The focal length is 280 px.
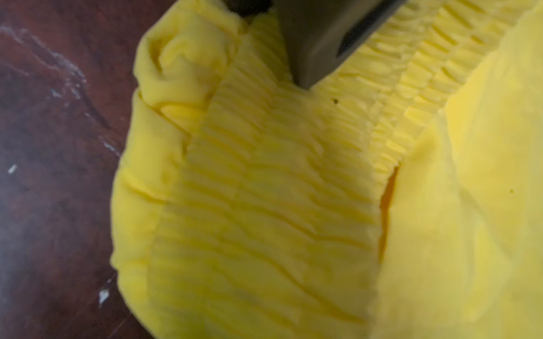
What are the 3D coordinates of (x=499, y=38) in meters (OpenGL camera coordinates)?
(0.067, 0.037, -0.091)

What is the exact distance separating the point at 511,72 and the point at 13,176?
0.769 ft

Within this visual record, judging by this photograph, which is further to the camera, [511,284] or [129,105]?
[511,284]

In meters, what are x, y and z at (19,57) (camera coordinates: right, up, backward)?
(-0.069, 0.028, -0.064)

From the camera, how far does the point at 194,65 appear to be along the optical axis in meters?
0.08

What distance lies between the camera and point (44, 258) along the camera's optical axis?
73 millimetres

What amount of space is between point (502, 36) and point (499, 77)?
9.5 cm

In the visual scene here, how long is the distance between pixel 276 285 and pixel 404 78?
0.07m

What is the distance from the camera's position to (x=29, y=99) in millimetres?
66

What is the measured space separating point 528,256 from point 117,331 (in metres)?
0.23

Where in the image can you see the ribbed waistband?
[270, 193]

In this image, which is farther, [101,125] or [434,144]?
[434,144]

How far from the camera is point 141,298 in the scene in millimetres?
73

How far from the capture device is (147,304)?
7.2 centimetres

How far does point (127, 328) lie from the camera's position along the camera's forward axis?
0.09 m

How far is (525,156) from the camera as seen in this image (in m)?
0.18

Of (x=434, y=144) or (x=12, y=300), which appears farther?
(x=434, y=144)

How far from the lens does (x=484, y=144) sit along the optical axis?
170mm
